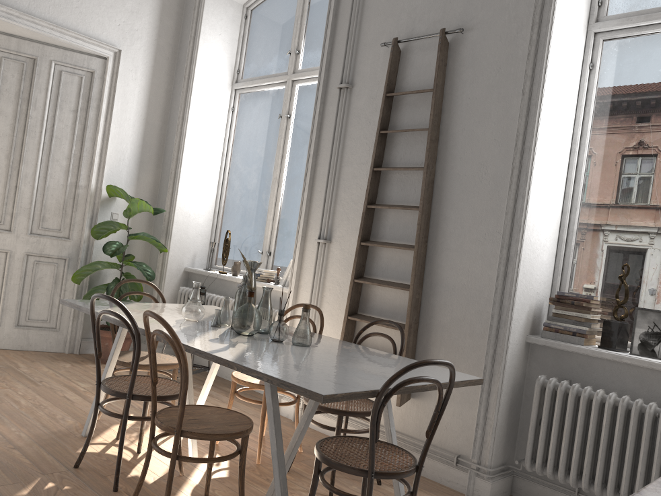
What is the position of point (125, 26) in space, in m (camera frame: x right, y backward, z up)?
(-1.97, -5.74, 2.13)

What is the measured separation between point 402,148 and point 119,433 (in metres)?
2.54

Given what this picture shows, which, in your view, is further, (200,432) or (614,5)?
(614,5)

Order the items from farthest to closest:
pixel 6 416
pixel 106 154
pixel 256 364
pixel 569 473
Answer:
pixel 106 154
pixel 6 416
pixel 569 473
pixel 256 364

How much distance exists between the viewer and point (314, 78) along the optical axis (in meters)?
5.44

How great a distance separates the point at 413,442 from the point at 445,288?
987mm

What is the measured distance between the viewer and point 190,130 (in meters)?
5.94

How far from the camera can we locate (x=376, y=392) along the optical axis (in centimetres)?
224

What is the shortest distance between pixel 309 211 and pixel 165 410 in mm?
2209

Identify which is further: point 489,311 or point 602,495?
point 489,311

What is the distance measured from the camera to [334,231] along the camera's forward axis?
4.39 meters

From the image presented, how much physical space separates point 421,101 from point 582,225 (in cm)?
129

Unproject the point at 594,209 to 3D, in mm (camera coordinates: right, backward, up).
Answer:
(1600, -3631, 233)

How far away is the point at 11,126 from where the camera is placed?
538 cm

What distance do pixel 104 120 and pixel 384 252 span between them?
324cm

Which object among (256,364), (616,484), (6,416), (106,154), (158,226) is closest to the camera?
(256,364)

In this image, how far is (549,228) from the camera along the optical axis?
3.61 m

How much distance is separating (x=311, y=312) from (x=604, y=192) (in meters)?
2.14

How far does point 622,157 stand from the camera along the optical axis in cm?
355

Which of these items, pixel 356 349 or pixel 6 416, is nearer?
pixel 356 349

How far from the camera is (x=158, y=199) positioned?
613cm

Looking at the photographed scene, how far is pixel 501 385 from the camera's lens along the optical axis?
3.37 meters

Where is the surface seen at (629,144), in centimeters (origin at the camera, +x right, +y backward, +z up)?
(176, -353, 61)
